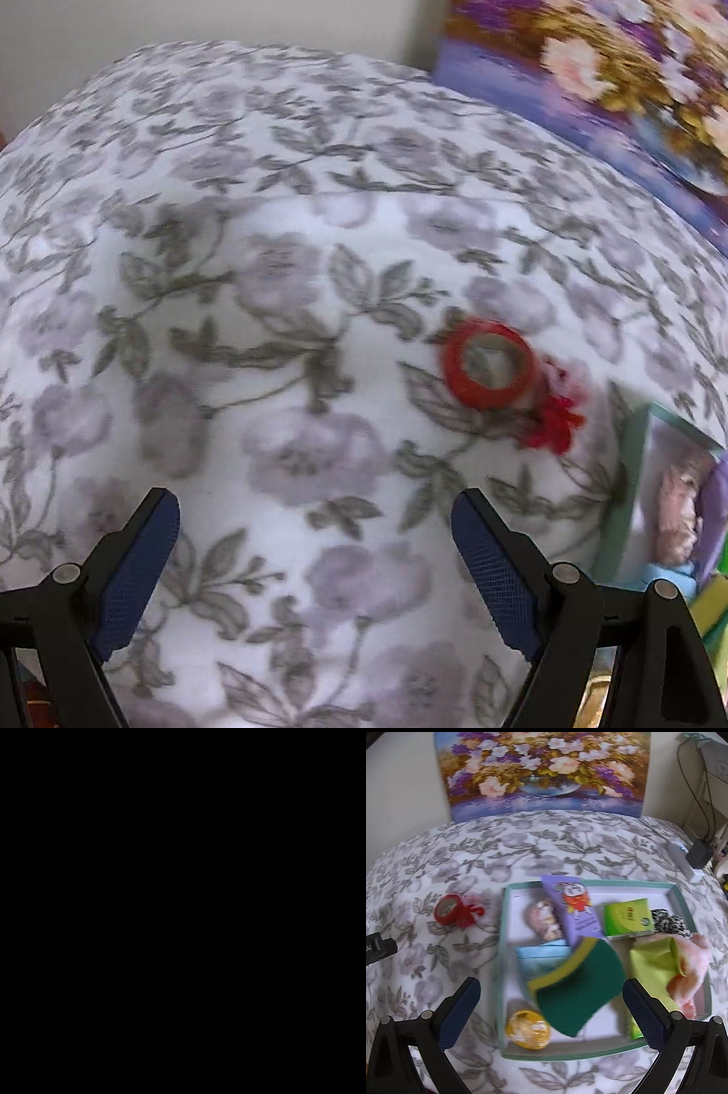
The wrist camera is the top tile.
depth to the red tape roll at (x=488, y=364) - 241 mm.
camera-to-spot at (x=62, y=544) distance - 165 mm.
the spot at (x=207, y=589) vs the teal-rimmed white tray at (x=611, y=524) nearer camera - The spot at (x=207, y=589).
